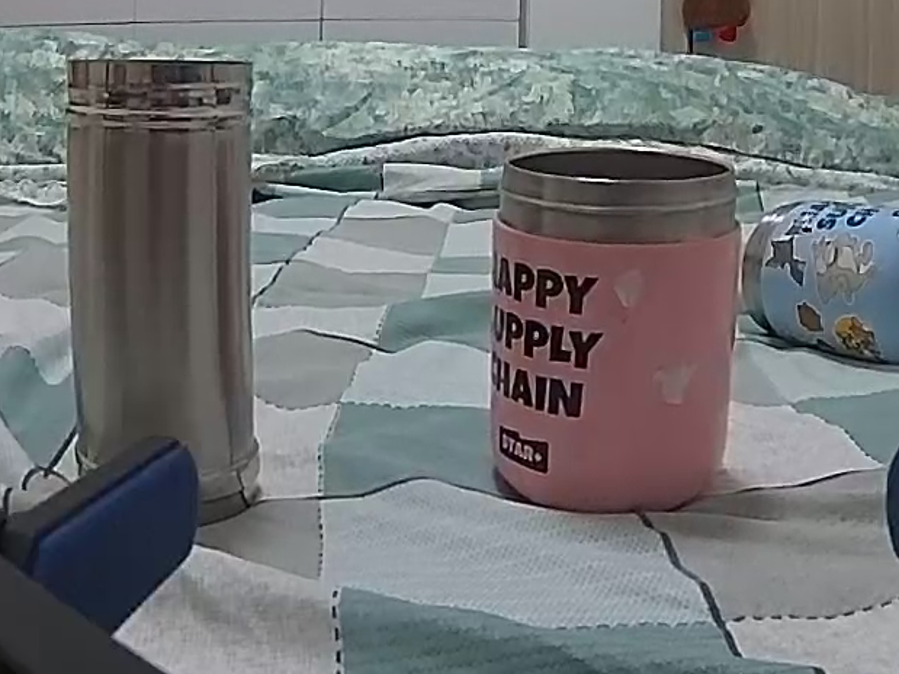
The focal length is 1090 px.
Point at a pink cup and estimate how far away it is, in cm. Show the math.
Position in the image: (610, 247)
Edges: (491, 326), (734, 333)
Span in the image = √((734 - 491)² + (333 - 326)²) = 243 px
Actual span ≈ 7.7 cm
Distance = focal length · actual span / span in the image = 1090 · 7.7 / 243 = 34.5 cm
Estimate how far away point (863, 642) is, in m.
0.241
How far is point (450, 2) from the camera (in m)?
2.317
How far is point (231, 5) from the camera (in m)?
2.284
